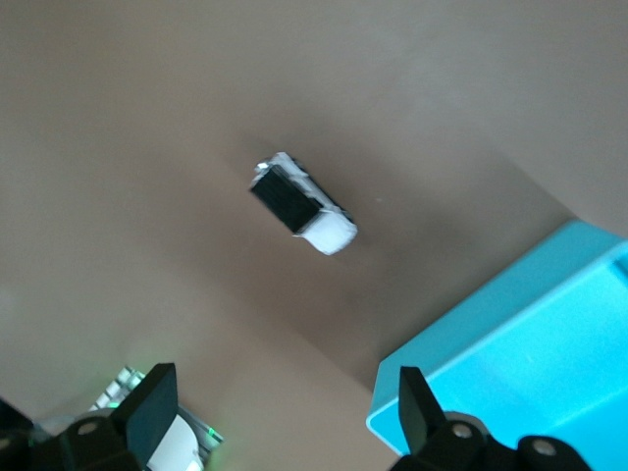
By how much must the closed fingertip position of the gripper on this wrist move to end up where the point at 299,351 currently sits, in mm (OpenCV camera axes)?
(-12, 99, 362)

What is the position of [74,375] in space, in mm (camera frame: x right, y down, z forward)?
(-403, 230, 625)

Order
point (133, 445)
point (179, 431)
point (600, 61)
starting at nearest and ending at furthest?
point (133, 445) → point (600, 61) → point (179, 431)

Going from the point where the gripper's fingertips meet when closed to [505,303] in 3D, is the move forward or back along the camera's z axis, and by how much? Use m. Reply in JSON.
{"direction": "forward", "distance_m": 0.218}

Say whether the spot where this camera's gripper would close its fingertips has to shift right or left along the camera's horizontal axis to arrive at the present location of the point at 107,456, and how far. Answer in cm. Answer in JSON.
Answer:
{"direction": "left", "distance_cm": 4.2}

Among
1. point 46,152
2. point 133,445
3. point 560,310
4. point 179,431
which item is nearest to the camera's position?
point 133,445

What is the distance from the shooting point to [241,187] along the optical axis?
460 mm

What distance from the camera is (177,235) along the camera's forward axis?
0.50 meters

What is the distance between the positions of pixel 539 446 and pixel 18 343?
77.4cm

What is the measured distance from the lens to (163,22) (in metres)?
0.41

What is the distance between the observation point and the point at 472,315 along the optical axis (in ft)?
1.36

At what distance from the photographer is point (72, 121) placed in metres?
0.47

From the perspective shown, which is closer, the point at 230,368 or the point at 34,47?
the point at 34,47

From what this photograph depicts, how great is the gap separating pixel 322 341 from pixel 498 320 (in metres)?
0.23

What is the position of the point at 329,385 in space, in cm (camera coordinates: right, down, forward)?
(1.8, 21.0, 53.6)

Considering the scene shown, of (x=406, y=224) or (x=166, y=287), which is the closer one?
(x=406, y=224)

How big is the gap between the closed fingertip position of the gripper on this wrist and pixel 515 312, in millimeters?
280

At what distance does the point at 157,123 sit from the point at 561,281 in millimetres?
461

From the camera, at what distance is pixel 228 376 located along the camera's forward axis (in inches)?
22.24

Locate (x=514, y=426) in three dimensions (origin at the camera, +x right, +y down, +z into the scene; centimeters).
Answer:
(26.5, 25.3, 50.3)

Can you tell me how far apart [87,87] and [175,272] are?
0.25 meters

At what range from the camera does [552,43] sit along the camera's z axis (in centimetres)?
35.5

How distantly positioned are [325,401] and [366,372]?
8.3cm

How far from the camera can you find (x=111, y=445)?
9.9 cm

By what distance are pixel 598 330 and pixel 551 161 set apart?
211 mm

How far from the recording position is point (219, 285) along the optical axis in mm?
513
